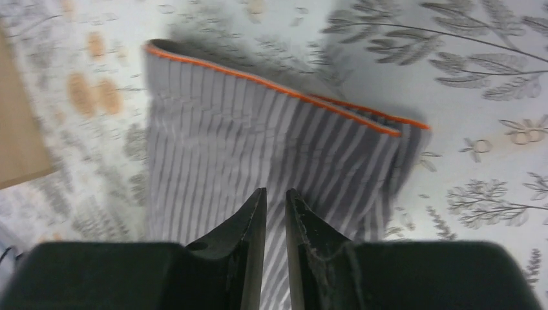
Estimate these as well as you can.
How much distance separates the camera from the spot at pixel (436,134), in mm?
122 mm
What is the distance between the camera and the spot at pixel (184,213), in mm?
214 mm
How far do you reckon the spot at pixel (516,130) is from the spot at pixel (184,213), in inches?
8.0 in
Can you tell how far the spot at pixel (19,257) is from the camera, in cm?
46.9 cm
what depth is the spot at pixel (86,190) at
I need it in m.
0.294 m
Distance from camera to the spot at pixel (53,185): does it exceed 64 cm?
no
